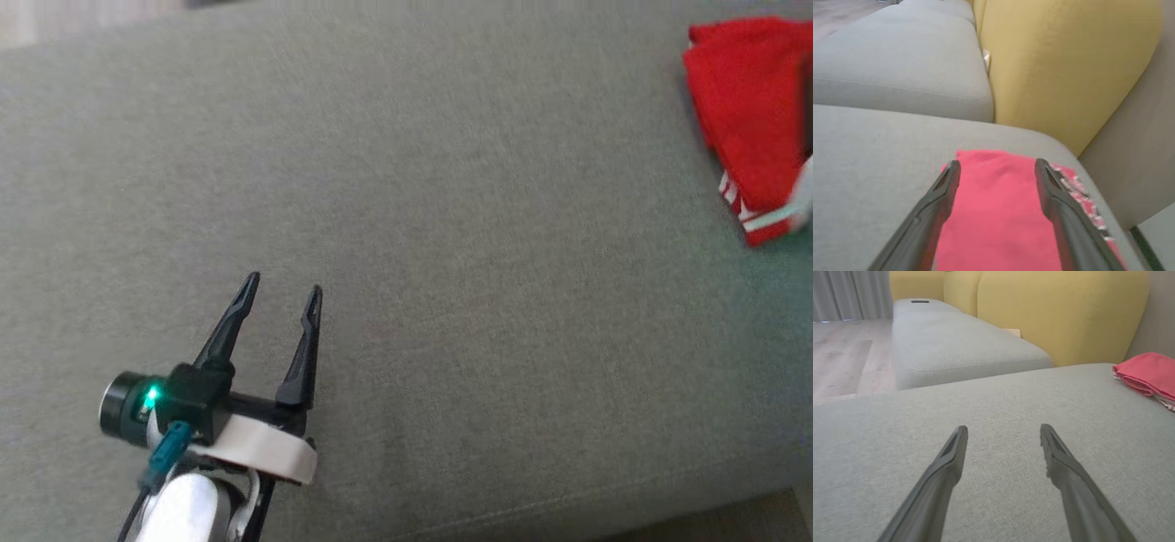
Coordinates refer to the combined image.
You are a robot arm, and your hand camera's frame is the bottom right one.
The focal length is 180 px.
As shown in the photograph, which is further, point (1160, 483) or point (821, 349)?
point (821, 349)

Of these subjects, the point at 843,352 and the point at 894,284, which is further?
the point at 894,284

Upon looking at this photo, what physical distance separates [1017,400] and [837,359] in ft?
5.788

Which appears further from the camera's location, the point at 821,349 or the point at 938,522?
the point at 821,349

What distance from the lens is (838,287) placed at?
2.685m

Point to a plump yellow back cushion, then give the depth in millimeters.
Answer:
(1063, 312), 698 millimeters

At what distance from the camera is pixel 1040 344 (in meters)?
0.844

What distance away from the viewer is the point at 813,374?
1240mm

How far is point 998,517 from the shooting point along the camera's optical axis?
151 millimetres

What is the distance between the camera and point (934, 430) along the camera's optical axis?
0.238 meters

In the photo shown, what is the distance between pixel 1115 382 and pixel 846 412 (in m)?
0.517

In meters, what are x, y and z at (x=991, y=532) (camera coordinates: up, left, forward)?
(-0.102, 0.002, 0.142)

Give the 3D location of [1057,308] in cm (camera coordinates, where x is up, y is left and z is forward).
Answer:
(38.8, -25.1, 72.0)

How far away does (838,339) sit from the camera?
77.70 inches

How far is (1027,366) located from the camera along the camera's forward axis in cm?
65.9

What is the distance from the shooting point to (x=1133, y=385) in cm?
37.6

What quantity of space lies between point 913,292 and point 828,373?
1.612 metres

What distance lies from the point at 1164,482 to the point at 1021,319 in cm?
93.7
